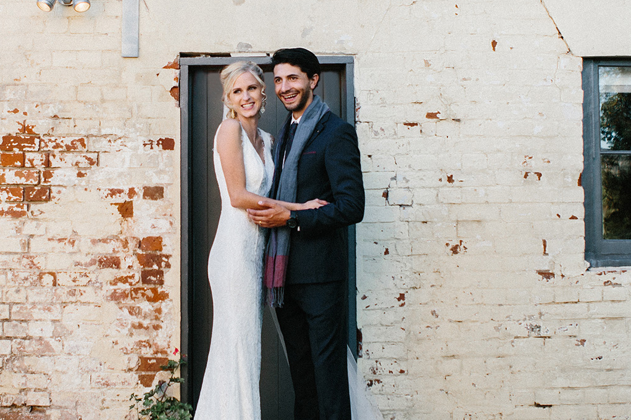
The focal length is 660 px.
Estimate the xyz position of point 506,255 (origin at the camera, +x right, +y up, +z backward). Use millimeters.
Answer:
(1061, -248, -3807)

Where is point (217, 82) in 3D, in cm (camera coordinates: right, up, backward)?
(-57, 73, -372)

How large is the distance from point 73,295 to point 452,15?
265 centimetres

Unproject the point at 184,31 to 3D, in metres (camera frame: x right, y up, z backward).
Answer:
(-0.74, 1.01, -3.61)

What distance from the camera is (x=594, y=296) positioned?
385cm

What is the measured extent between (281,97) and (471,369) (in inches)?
73.9

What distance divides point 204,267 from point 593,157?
7.63 feet

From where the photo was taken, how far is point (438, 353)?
3.78 m

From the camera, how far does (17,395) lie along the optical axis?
3587mm

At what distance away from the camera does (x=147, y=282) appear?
11.9ft

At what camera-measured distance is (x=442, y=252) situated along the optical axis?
377 cm

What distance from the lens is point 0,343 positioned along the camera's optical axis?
3.57 metres

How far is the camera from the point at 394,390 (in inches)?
148

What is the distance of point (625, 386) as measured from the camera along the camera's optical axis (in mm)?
3887

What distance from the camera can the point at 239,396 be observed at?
10.3ft

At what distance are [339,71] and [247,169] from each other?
101 cm

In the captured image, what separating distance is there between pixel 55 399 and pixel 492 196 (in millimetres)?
2678

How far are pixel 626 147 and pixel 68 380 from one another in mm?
3464

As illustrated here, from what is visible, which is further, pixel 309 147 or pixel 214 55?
pixel 214 55

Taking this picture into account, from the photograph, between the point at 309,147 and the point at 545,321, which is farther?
the point at 545,321

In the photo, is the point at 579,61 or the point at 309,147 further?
the point at 579,61
